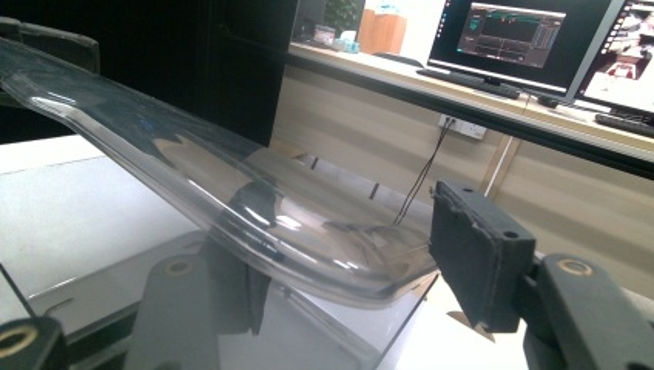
Q: Ranking pixel (353, 25) and pixel (165, 56) by distance from the camera, which comes out farther?
A: Looks like pixel (353, 25).
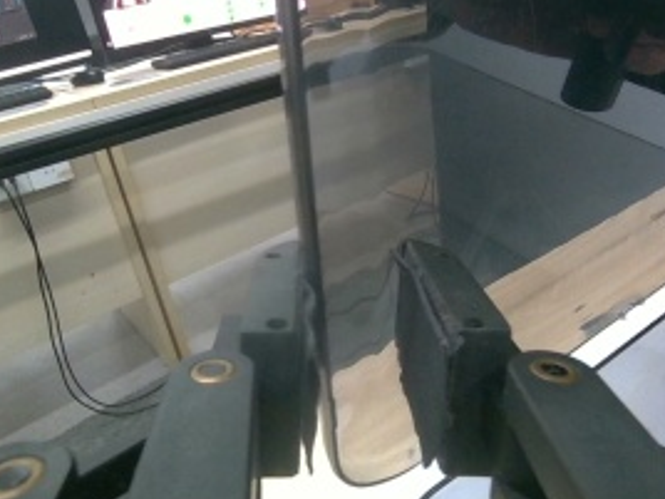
Q: Ranking pixel (299, 336) and pixel (102, 48) by distance from the camera, which comes out farther?
A: Looks like pixel (102, 48).
